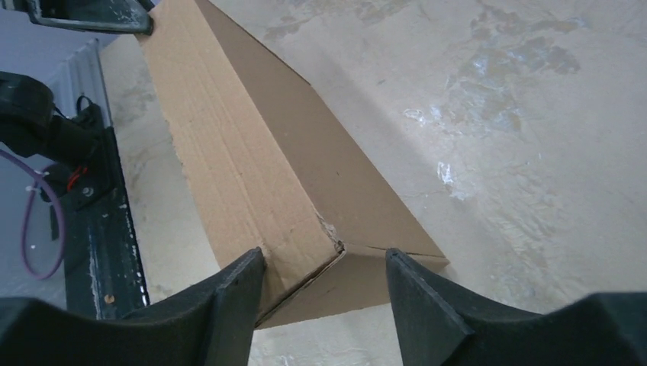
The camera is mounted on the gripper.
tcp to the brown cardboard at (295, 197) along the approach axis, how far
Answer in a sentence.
The brown cardboard is 1.7cm ahead.

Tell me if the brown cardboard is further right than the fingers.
no

